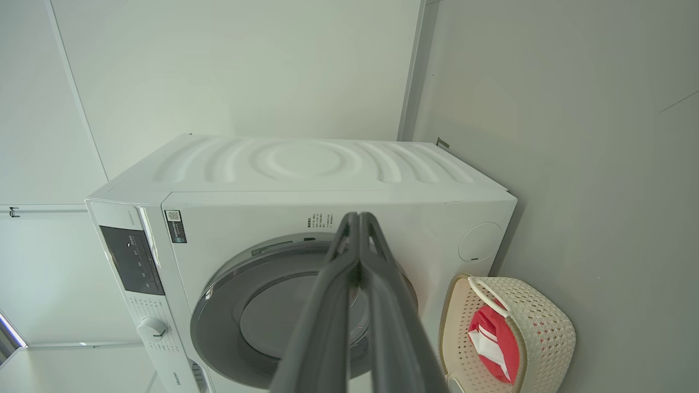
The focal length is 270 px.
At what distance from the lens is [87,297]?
3.297 ft

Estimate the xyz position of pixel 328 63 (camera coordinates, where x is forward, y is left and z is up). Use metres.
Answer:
(0.843, 0.063, 0.414)

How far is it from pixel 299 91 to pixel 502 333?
32.22 inches

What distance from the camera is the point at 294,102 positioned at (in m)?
0.87

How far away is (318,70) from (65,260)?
3.716 ft

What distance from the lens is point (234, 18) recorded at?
742 millimetres

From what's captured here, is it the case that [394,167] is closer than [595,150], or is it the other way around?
[595,150]

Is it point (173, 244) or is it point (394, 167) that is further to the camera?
point (394, 167)

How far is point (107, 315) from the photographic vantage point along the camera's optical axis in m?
1.06

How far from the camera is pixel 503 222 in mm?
514

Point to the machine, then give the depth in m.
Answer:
(306, 170), 0.488 m

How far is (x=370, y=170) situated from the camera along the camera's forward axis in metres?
0.52

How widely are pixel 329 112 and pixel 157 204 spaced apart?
25.43 inches

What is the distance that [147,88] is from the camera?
77.2 centimetres

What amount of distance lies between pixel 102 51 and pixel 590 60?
1.10m

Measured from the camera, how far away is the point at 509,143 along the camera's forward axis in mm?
542

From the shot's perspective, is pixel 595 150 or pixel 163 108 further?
pixel 163 108

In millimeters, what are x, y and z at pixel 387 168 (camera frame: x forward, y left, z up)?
(531, -78, 51)
